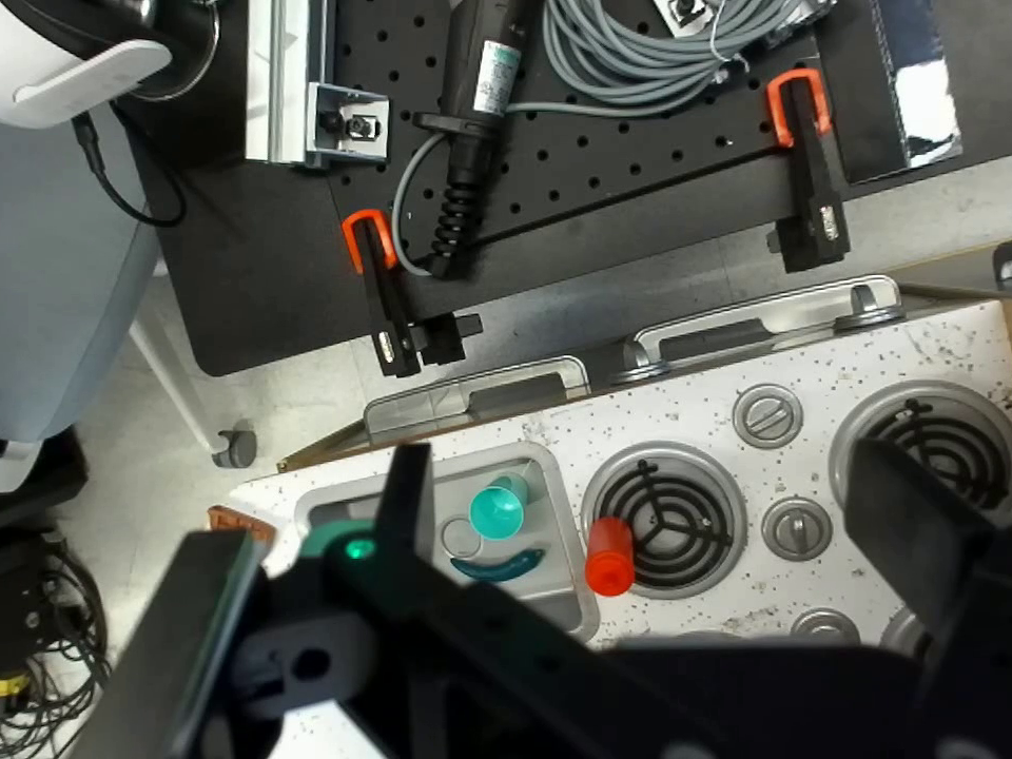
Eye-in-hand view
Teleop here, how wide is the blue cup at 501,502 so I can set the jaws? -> roughly 4.3 cm
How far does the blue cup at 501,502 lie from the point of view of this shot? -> Roughly 64.7 cm from the viewpoint.
